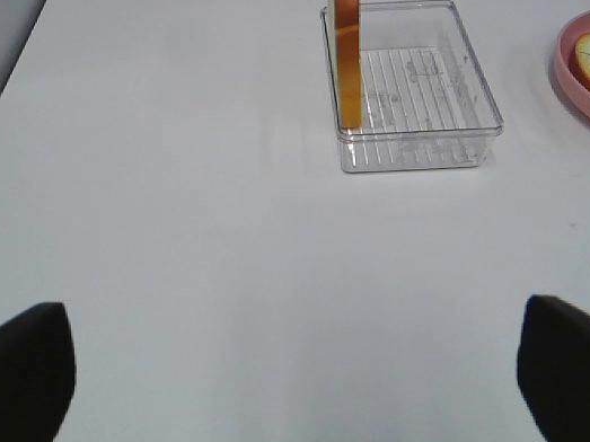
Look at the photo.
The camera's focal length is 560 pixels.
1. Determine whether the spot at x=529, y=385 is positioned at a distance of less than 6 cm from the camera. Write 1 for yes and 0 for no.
0
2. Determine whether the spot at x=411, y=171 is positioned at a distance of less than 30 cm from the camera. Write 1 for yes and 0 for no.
0
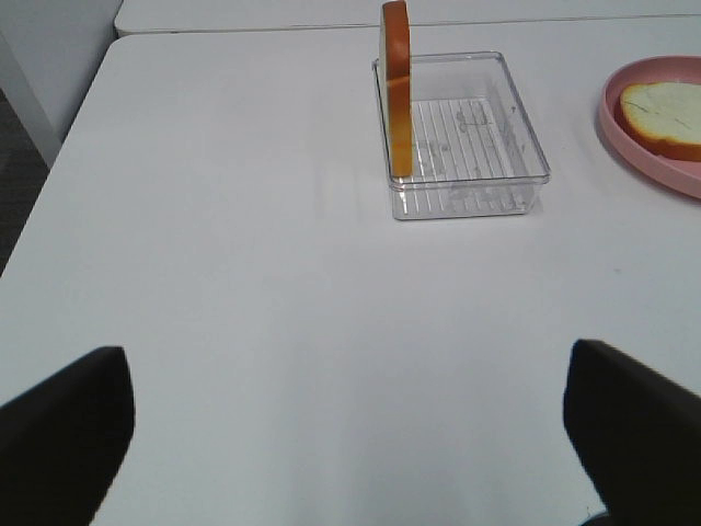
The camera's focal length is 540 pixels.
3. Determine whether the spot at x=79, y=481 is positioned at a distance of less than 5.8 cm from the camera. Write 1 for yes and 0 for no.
0
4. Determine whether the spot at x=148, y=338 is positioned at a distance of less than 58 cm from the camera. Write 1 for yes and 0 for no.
1
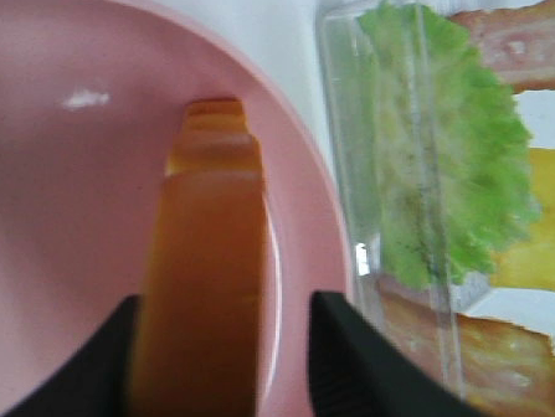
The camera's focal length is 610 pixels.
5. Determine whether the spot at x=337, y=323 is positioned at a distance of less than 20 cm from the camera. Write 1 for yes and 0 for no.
1
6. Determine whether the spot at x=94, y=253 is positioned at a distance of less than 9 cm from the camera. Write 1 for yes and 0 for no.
0
